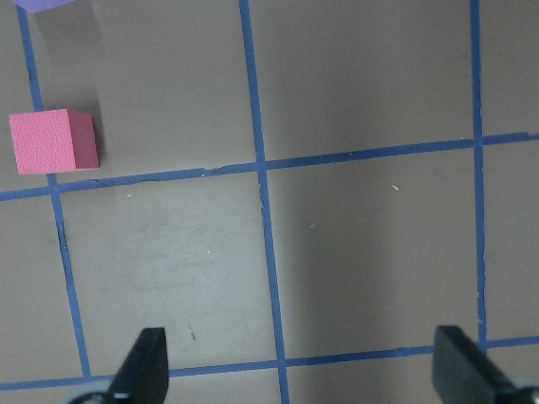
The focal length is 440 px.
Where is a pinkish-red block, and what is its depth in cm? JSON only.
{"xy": [54, 141], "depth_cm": 44.4}
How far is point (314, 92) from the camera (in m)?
0.484
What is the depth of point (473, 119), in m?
0.484
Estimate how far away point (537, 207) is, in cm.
49.9
